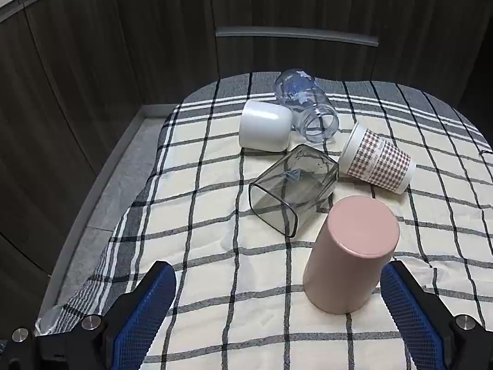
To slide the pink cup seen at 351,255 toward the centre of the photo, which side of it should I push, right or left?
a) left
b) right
b
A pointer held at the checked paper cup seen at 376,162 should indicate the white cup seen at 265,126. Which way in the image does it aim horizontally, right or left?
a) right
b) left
b
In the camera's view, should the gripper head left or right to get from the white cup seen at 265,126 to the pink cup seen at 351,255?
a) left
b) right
b
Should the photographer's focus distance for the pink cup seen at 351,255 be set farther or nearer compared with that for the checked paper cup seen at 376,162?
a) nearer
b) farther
a
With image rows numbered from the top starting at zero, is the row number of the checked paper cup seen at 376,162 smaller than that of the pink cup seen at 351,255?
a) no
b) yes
b
